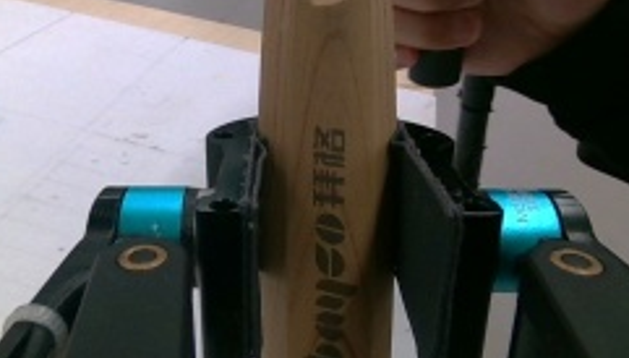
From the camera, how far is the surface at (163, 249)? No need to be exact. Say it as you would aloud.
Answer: seven centimetres
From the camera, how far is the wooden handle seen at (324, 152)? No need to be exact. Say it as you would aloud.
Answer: eight centimetres
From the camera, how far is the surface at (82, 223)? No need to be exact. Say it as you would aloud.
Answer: thirty-one centimetres
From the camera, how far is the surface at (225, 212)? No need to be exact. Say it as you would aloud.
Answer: seven centimetres
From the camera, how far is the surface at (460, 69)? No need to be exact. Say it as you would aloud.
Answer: twenty-five centimetres
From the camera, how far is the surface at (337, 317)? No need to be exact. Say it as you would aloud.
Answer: nine centimetres
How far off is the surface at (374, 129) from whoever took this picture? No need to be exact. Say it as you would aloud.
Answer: eight centimetres
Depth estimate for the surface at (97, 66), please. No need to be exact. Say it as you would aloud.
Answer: forty-seven centimetres
